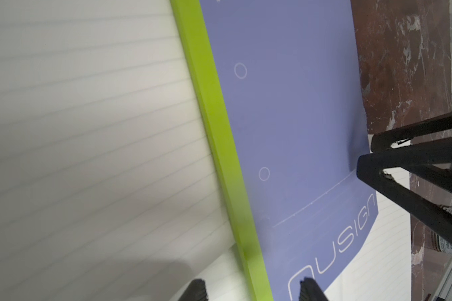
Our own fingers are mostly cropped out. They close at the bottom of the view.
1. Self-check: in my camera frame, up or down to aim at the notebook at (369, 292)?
down
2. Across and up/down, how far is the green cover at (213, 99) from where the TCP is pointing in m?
left: 0.018; up: 0.067
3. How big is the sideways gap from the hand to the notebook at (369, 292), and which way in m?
right: 0.112
